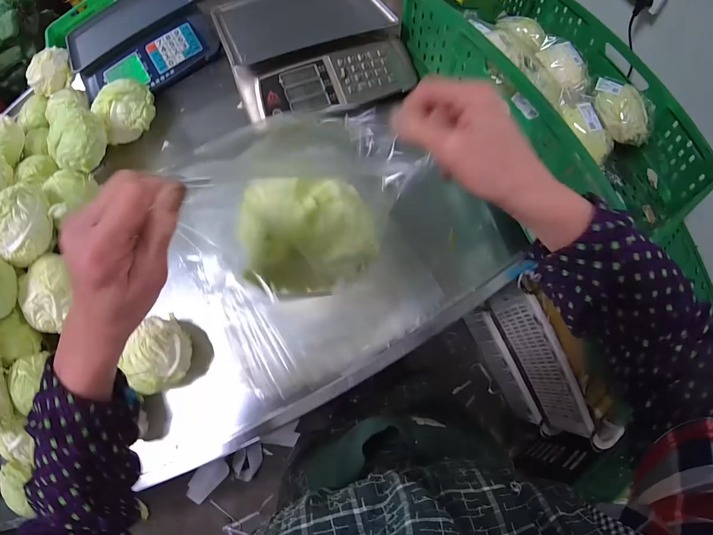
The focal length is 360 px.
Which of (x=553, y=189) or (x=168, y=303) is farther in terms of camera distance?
(x=168, y=303)

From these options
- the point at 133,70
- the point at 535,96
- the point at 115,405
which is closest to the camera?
the point at 115,405

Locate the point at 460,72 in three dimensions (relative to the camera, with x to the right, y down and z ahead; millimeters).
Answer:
(192, -341, 556)

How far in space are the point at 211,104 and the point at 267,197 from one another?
491mm

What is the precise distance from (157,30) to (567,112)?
2.880 feet

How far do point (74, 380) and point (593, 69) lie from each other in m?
0.992

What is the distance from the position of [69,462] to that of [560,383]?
107.5 cm

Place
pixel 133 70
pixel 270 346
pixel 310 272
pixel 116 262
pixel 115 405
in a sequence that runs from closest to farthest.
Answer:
1. pixel 116 262
2. pixel 115 405
3. pixel 310 272
4. pixel 270 346
5. pixel 133 70

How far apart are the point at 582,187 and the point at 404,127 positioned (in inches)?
12.24

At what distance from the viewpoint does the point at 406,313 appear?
1.839ft

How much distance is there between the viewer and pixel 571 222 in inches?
9.02

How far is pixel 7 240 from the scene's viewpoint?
36.7 cm

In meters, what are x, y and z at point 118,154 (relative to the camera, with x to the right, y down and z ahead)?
(-0.506, -0.245, 0.629)

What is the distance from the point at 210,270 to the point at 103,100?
0.409 meters

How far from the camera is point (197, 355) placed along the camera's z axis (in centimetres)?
51.8

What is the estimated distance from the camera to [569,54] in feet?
1.866

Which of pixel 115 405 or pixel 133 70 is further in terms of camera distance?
pixel 133 70

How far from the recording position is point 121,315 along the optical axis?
18.0cm

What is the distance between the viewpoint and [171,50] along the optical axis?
0.626 meters

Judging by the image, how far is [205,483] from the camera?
3.636 ft

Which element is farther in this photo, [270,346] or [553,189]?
[270,346]

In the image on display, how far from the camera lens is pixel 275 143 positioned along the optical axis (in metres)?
0.621

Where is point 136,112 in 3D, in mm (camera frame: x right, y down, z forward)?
(-417, -301, 556)
